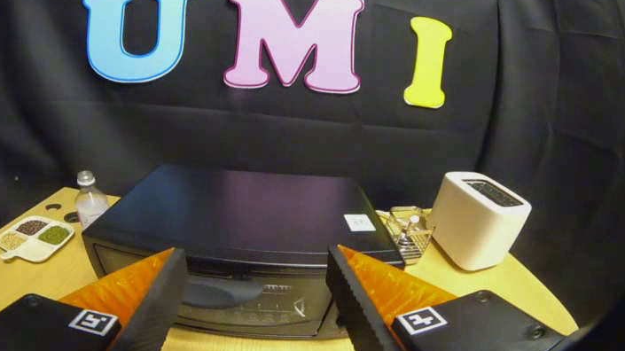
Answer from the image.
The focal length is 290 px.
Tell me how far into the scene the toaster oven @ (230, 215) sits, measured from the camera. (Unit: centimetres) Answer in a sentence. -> The toaster oven @ (230, 215) has a depth from the camera of 31.7 centimetres.
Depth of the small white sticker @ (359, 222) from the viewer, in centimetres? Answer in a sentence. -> From the lens, the small white sticker @ (359, 222) is about 33.2 centimetres away.
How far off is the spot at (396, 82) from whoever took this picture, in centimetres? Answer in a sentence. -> The camera is separated from the spot at (396, 82) by 77.7 centimetres.
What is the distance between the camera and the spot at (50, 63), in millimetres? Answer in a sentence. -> The camera sees the spot at (50, 63) at a depth of 482 millimetres.
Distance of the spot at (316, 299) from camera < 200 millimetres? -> no
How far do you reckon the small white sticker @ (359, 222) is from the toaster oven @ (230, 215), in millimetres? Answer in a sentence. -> Measured point to point, the small white sticker @ (359, 222) and the toaster oven @ (230, 215) are 147 millimetres apart.
